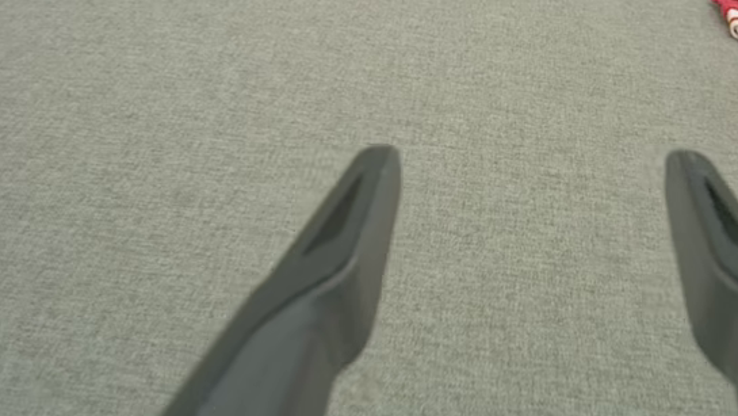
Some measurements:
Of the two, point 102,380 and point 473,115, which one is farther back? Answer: point 473,115
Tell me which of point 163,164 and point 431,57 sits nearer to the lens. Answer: point 163,164
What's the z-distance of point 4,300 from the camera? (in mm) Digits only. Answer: 224
